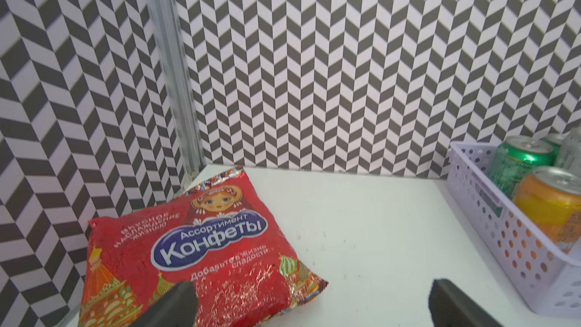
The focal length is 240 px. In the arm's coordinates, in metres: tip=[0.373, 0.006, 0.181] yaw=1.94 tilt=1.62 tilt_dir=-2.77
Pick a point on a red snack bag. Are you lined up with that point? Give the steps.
Red snack bag: at (202, 254)
Where the gripper would land if lowered vertically: below the picture
Offset right in the picture ≈ -0.108 m
Offset up in the picture ≈ 0.133 m
Picture right, in the arm's axes = (cos(yaw), sin(yaw)) = (cos(1.94), sin(1.94)) = (-0.361, 0.933)
Picture up, in the arm's axes = (-sin(yaw), cos(yaw)) = (-0.933, -0.361)
Move = offset right × picture right + offset up × picture up = -0.108 × (-0.361, 0.933) + 0.133 × (-0.933, -0.361) = (-0.085, -0.149) m
New position = tip + move = (0.373, 0.006) + (-0.085, -0.149) = (0.288, -0.143) m
Distance to move = √((-0.085)² + (-0.149)²) = 0.172 m
Lined up (within 0.02 m)? 0.172 ≥ 0.02, so no
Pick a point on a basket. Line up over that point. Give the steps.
Basket: at (521, 246)
Where the gripper would land if lowered vertically: below the picture
Offset right in the picture ≈ 0.257 m
Offset up in the picture ≈ 0.151 m
Picture right, in the arm's axes = (cos(yaw), sin(yaw)) = (cos(1.94), sin(1.94)) = (-0.361, 0.933)
Picture up, in the arm's axes = (-sin(yaw), cos(yaw)) = (-0.933, -0.361)
Move = offset right × picture right + offset up × picture up = 0.257 × (-0.361, 0.933) + 0.151 × (-0.933, -0.361) = (-0.234, 0.185) m
New position = tip + move = (0.373, 0.006) + (-0.234, 0.185) = (0.139, 0.191) m
Distance to move = √((-0.234)² + 0.185²) = 0.298 m
Lined up to begin with (within 0.02 m)? 0.298 ≥ 0.02, so no
